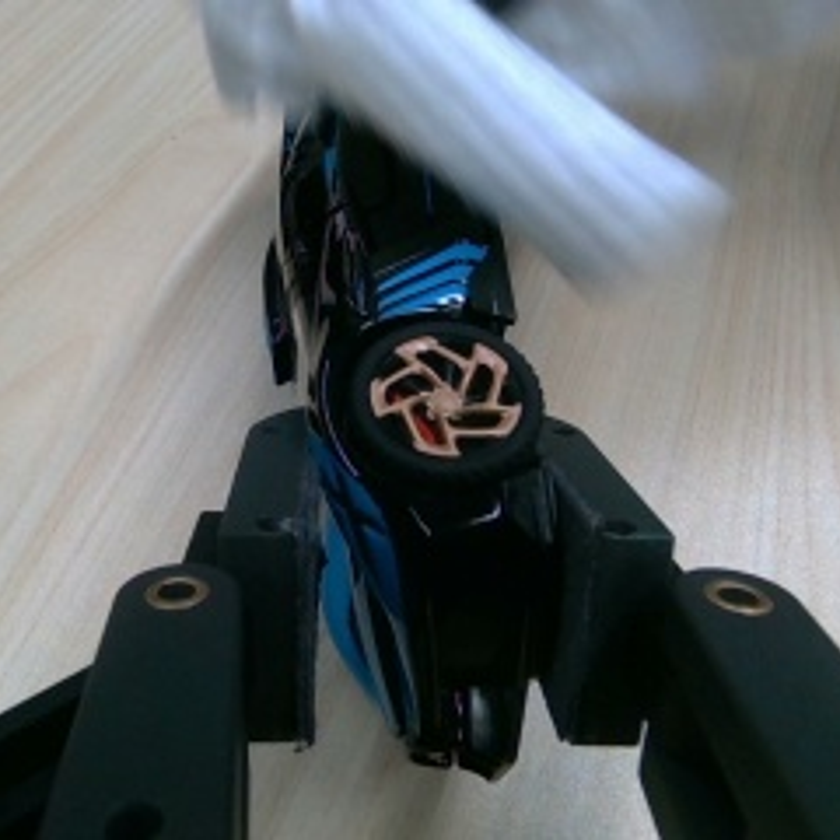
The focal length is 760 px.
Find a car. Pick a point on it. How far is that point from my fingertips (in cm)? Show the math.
Where the fingertips would meet: pixel (412, 463), depth: about 11.2 cm
Car: pixel (386, 253), depth: about 9.2 cm
Ahead = object depth - fingertip depth = 9.2 - 11.2 = -2.0 cm
Right of the fingertips: about -0.5 cm
Down from the fingertips: about -2.7 cm
Straight-line distance = sqrt(ahead^2 + right^2 + down^2) = sqrt((-2.0)^2 + (-0.5)^2 + (-2.7)^2) = 3.4 cm
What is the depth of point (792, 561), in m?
0.138
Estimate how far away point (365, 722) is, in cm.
12.7
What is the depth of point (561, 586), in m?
0.078
